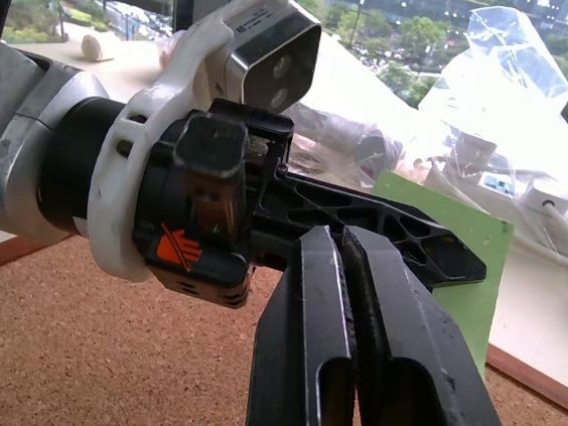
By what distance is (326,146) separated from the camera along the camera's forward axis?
1.363ft

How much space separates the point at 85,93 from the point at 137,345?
13.0 centimetres

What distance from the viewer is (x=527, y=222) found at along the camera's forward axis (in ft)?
1.287

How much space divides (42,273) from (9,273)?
17mm

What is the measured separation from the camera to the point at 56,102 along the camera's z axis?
11.7 centimetres

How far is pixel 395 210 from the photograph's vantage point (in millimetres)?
131

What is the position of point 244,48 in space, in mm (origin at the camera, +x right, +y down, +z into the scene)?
(-14, -57, 137)

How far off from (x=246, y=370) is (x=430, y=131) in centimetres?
27.0

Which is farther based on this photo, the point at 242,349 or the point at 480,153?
the point at 480,153

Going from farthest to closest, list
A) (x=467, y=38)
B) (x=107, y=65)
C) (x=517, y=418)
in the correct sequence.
(x=107, y=65), (x=467, y=38), (x=517, y=418)

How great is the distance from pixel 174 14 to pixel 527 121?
2.587 feet

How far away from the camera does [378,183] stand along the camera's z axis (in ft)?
0.506

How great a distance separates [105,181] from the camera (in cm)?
10.8

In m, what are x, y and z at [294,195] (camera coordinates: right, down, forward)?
(0.003, -0.005, 0.126)

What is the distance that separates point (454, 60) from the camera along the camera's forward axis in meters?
0.382

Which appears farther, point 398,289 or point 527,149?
point 527,149

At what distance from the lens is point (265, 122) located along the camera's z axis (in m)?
0.129

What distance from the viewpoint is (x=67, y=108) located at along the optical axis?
0.397ft

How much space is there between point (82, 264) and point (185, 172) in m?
0.180

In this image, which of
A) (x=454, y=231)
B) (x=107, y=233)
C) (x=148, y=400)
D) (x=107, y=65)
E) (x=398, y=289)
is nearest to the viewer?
(x=398, y=289)

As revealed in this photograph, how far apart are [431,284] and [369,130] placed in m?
0.289

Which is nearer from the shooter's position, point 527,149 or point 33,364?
point 33,364

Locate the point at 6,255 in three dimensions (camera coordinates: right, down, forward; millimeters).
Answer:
(-166, 25, 230)
